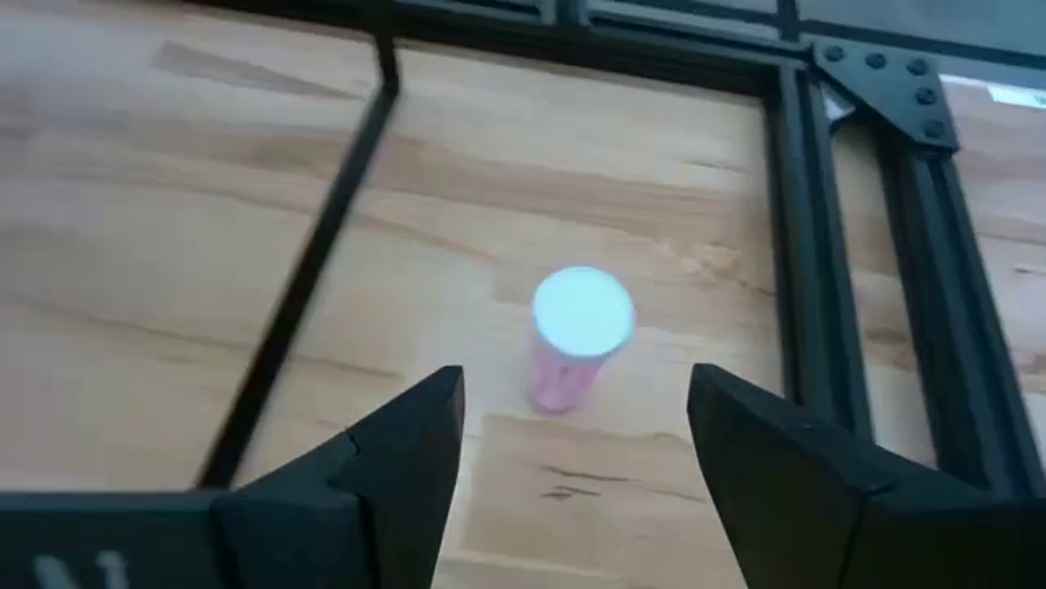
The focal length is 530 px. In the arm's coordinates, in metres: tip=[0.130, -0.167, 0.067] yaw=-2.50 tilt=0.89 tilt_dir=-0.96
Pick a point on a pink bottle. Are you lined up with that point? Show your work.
Pink bottle: at (572, 334)
Going straight down, the gripper lands at: (551, 466)
Error right in the picture ≈ 0.001 m
Error up in the picture ≈ 0.020 m
Picture right, in the arm's axes = (cos(yaw), sin(yaw)) = (cos(-2.50), sin(-2.50)) = (-0.801, -0.598)
Picture up, in the arm's axes = (-sin(yaw), cos(yaw)) = (0.598, -0.801)
Move = error right × picture right + error up × picture up = 0.001 × (-0.801, -0.598) + 0.020 × (0.598, -0.801) = (0.011, -0.017) m
Target = tip + move = (0.130, -0.167) + (0.011, -0.017) = (0.141, -0.184) m
Length of the move = √(0.011² + (-0.017)²) = 0.02025 m
Lined up (within 0.02 m)? 0.02025 ≥ 0.02, so no
